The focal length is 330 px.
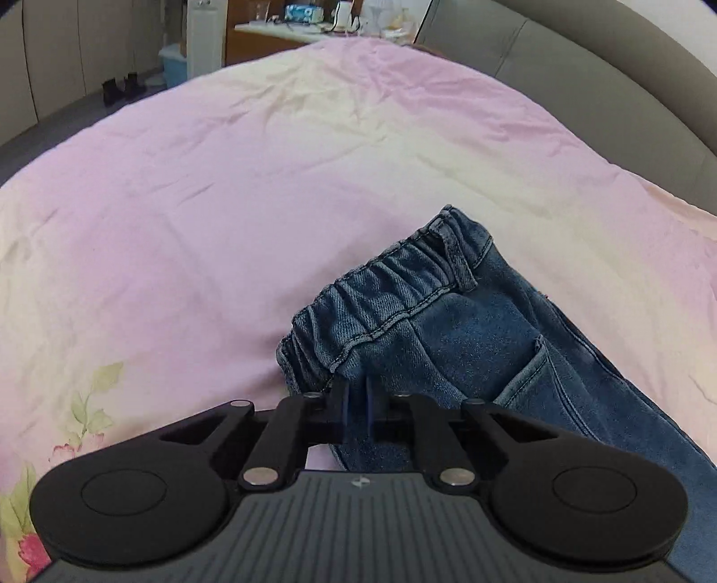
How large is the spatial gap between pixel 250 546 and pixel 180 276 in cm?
24.7

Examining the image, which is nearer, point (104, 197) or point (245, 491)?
point (245, 491)

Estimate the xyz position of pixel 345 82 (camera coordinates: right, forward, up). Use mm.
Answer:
(-29, 477, 370)

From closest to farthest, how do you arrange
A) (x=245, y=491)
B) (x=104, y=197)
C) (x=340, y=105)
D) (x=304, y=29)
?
(x=245, y=491), (x=104, y=197), (x=340, y=105), (x=304, y=29)

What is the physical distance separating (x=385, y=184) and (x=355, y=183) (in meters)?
0.035

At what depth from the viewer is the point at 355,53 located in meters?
0.519

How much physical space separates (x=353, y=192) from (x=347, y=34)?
3.601 ft

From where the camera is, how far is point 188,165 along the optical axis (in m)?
0.312

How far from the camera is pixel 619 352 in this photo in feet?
0.929

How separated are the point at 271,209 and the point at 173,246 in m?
0.099

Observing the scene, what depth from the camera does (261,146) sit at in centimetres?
35.2

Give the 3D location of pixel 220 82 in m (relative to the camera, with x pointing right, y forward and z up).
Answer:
(-0.226, 0.406, 0.344)

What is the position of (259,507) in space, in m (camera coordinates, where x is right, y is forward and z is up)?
(-0.019, 0.051, -0.039)

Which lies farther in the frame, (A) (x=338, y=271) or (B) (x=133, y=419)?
(A) (x=338, y=271)

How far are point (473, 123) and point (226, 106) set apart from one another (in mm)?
386

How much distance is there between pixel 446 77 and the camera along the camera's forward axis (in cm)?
50.8

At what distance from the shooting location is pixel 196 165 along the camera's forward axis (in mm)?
315

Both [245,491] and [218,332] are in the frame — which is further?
[218,332]

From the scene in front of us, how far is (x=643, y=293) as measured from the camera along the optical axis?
0.347 metres

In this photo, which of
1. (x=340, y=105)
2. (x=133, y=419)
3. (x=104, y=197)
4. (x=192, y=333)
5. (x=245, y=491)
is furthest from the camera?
(x=340, y=105)

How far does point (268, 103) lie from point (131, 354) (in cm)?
38.4

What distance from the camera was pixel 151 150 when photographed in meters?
0.313

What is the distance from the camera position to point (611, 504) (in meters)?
0.041
